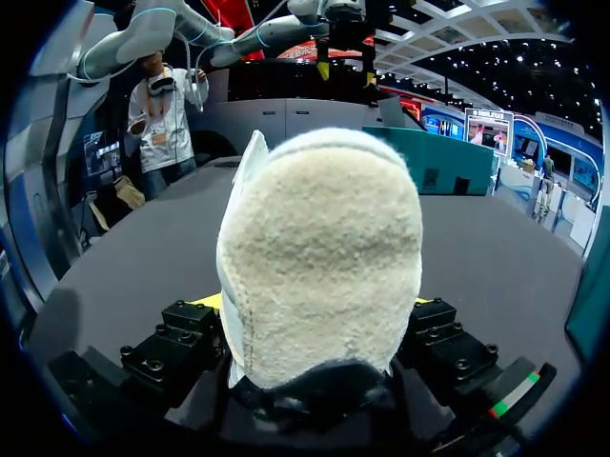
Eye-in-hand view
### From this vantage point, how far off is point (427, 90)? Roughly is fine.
The z-distance from the camera to point (427, 90) is 3.68 m.

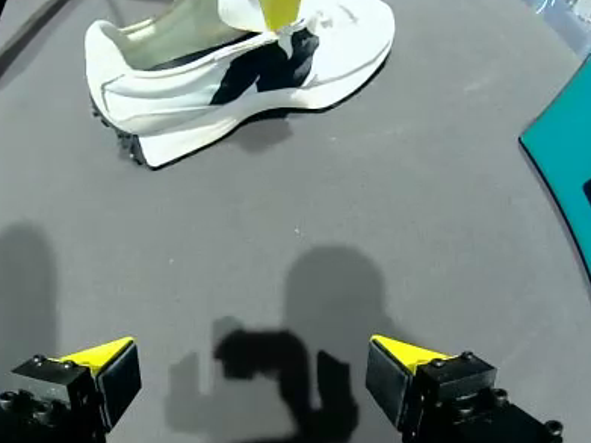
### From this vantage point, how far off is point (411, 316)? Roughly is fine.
The z-distance from the camera to point (411, 316) is 0.22 m.

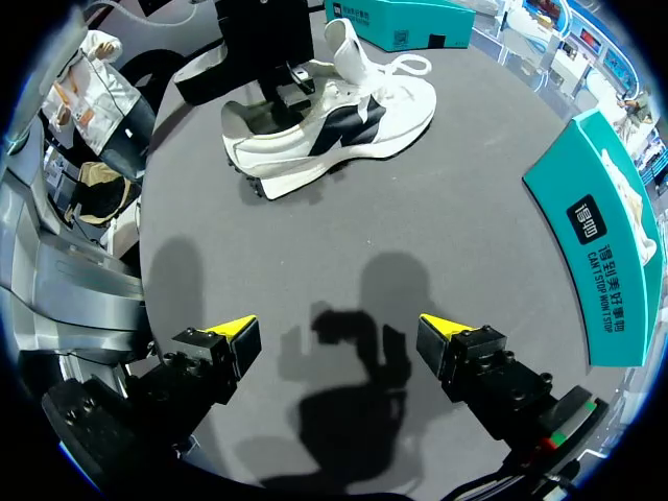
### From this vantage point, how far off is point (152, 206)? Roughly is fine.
The z-distance from the camera to point (152, 206) is 0.30 m.

